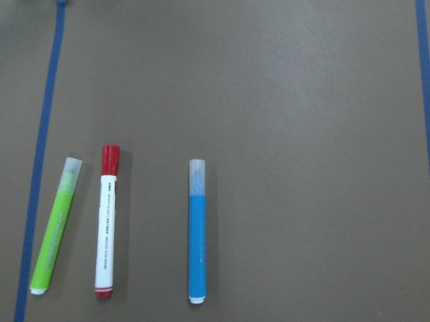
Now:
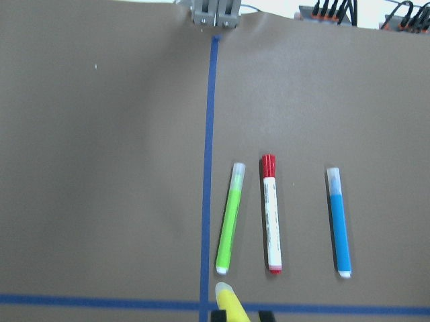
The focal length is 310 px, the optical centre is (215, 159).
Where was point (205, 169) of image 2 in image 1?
[36, 166]
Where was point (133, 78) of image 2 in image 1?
out of view
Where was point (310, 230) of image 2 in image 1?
[160, 240]
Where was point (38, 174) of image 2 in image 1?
out of view
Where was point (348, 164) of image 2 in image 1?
[220, 153]
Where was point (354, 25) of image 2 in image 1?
out of view
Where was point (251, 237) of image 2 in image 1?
[83, 250]
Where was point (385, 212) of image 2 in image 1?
[264, 216]
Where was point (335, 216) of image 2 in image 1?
[189, 223]
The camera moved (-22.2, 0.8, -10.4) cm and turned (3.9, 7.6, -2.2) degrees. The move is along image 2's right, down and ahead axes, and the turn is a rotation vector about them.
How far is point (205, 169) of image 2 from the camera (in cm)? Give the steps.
Same point in image 1: (36, 166)
Lens distortion: small
With the camera's turn undone = (36, 166) rotated by (-3.9, -7.6, 2.2) degrees = (-25, 180)
Shift in x = -25 - 205 = -230 px
Pixels from centre = -25 - 215 = -240 px
Depth = (focal length * move right - pixels from centre * move ahead) / shift = (310 * (-22.2) - (-240) * (-10.4)) / (-230) = (-6882 - 2496) / (-230) = -9378 / (-230) = 40.8 cm
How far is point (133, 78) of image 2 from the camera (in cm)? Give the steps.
Same point in image 1: out of view, so can't triangulate
Estimated depth ≈ 43.0 cm
